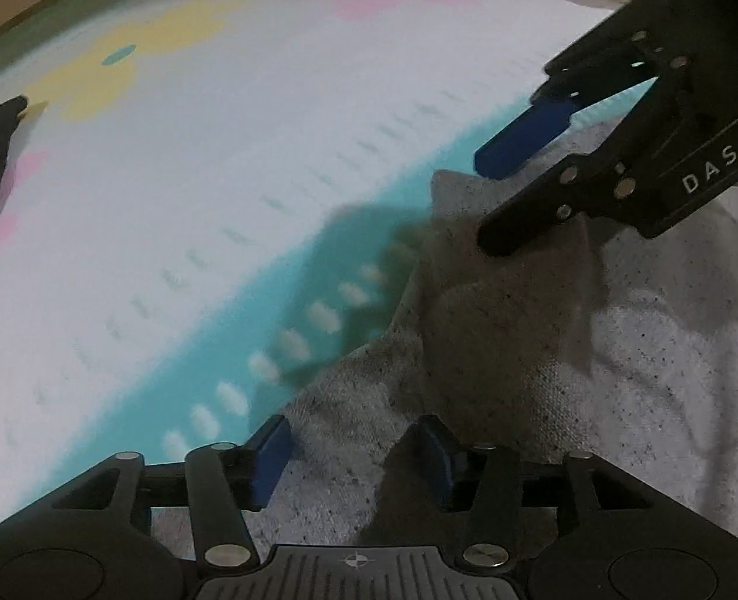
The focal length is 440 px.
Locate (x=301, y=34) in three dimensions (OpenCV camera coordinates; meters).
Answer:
(-0.064, -0.260, 0.366)

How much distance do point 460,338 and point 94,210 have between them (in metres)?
0.239

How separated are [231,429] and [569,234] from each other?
0.526 feet

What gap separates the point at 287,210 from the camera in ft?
0.742

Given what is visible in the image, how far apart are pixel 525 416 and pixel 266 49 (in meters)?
0.377

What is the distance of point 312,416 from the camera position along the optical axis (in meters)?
0.149

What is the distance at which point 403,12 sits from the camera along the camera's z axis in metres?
0.392

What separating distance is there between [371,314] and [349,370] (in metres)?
0.034

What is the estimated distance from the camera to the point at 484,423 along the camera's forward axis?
0.465 ft

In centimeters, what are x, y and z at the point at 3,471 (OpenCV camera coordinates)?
(-17.9, 7.9, 14.3)

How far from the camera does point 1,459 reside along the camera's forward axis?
147 mm

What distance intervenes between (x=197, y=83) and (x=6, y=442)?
311 mm

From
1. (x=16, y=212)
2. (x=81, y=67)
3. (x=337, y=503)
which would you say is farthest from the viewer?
(x=81, y=67)

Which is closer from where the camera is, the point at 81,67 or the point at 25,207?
the point at 25,207

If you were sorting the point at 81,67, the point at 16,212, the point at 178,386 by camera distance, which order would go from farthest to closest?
the point at 81,67, the point at 16,212, the point at 178,386

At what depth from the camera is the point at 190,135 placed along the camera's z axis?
10.85 inches

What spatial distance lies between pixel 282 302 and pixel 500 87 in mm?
240

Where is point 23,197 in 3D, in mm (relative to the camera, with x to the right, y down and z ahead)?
(-272, -88, 257)

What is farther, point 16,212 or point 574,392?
point 16,212

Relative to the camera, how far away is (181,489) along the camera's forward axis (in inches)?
3.30

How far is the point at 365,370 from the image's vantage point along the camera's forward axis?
159 mm

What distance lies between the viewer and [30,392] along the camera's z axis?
6.61 inches

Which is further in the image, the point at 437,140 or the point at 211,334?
the point at 437,140
